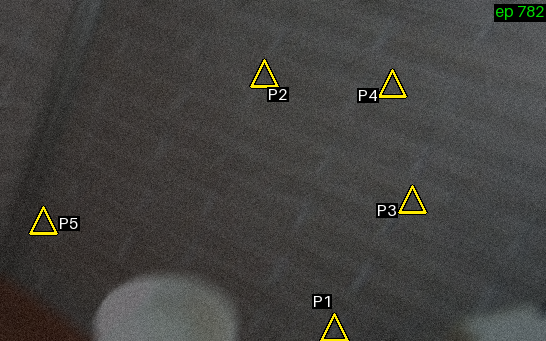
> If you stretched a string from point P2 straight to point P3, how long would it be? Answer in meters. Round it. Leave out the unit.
0.29
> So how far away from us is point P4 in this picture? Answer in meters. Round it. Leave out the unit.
0.68
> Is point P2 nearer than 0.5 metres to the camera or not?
No
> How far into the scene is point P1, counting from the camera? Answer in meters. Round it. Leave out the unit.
0.69
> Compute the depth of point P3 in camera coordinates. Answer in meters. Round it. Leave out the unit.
0.68
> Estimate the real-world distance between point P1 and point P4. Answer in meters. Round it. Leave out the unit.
0.36
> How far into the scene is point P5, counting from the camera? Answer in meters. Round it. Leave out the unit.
0.74
